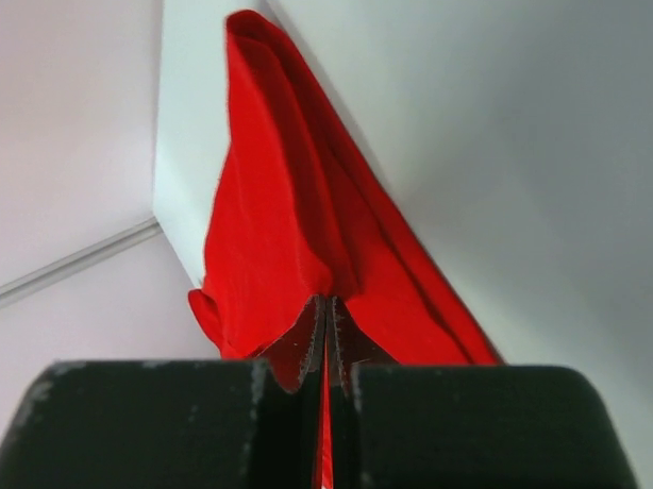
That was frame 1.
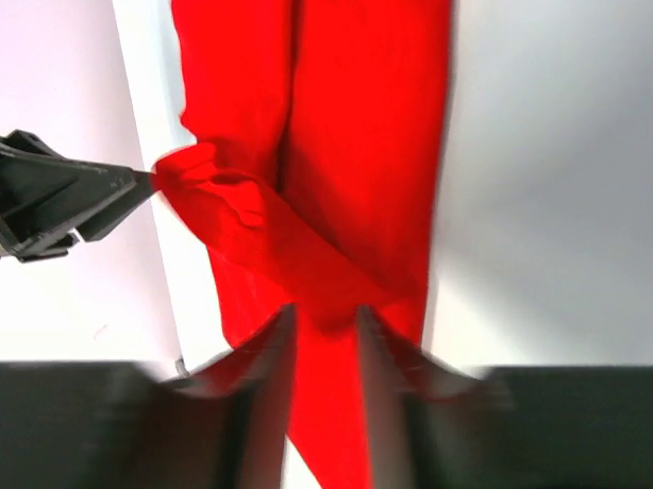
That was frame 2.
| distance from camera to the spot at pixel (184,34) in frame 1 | 0.28 m. |
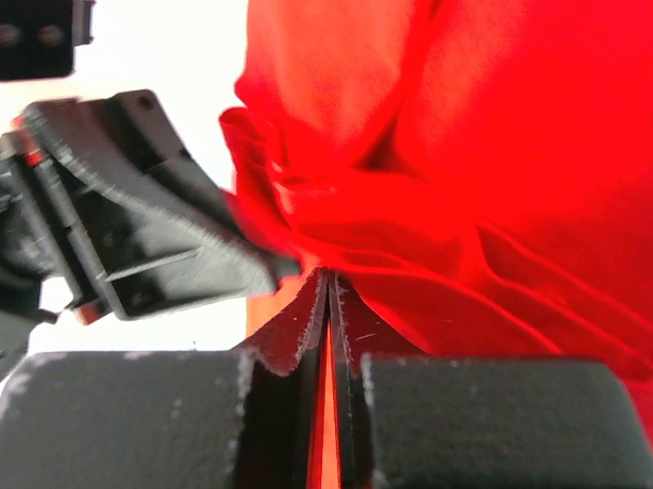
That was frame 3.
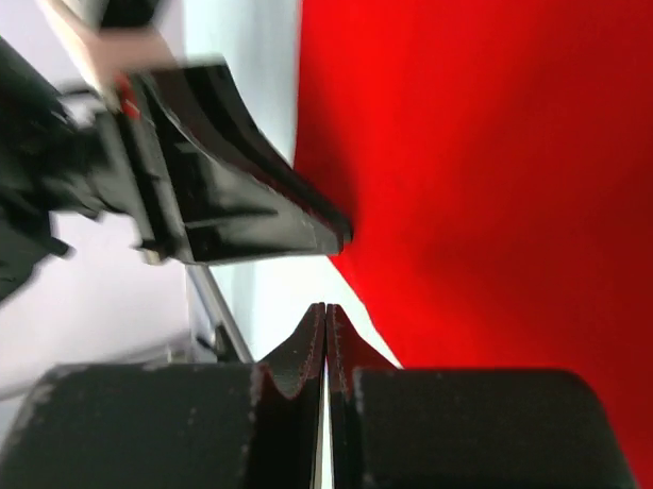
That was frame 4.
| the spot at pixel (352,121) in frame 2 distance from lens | 0.20 m. |
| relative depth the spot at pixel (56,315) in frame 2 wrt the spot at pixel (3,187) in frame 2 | 0.38 m. |
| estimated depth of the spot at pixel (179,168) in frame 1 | 0.45 m. |
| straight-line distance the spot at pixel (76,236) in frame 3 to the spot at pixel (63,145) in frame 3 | 0.04 m. |
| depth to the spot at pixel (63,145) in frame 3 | 0.17 m. |
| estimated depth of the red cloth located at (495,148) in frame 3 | 0.14 m. |
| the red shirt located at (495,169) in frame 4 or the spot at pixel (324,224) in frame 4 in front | The red shirt located at (495,169) in frame 4. |
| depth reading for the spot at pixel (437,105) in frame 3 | 0.16 m. |
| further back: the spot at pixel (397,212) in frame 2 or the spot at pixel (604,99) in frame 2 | The spot at pixel (397,212) in frame 2. |
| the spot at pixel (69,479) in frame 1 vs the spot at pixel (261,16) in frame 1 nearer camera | The spot at pixel (69,479) in frame 1. |
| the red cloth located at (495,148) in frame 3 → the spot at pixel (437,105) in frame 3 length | 0.03 m. |
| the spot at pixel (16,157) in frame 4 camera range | 0.23 m. |
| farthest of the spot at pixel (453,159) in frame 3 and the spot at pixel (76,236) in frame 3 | The spot at pixel (76,236) in frame 3. |
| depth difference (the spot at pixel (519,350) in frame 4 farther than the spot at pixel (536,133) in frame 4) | 0.03 m. |
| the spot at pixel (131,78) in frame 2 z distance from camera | 0.54 m. |
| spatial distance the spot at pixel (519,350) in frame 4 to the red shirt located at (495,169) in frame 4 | 0.07 m. |
